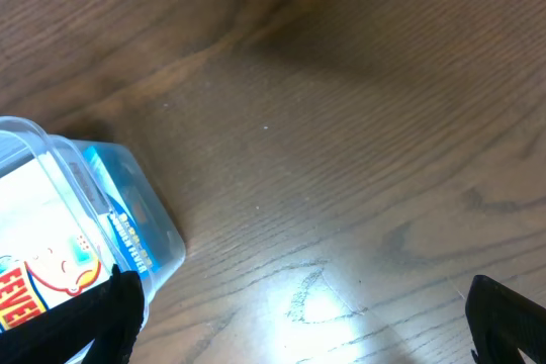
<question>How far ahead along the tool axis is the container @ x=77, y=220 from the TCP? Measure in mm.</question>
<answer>95 mm</answer>
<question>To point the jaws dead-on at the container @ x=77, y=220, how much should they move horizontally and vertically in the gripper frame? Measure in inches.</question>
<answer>5.4 in to the left, then 1.3 in down</answer>
